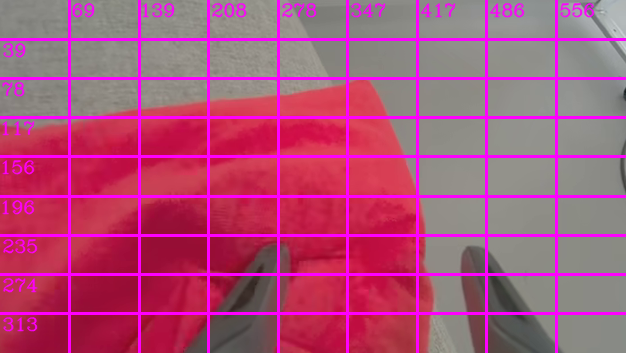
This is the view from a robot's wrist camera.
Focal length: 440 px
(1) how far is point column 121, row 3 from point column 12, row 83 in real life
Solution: It's about 7.1 centimeters.
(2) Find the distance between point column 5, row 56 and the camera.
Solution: I'd estimate 19.9 centimeters.
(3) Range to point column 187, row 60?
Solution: Approximately 21.7 centimeters.
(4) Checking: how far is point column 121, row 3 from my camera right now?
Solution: The depth is 23.5 centimeters.
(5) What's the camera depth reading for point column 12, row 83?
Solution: 19.2 centimeters, roughly.
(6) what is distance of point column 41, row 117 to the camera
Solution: Maybe 18.6 centimeters.
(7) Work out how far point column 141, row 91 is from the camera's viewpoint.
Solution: Looks like 20.5 centimeters.
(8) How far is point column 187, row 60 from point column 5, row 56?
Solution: Around 7.2 centimeters, point to point.
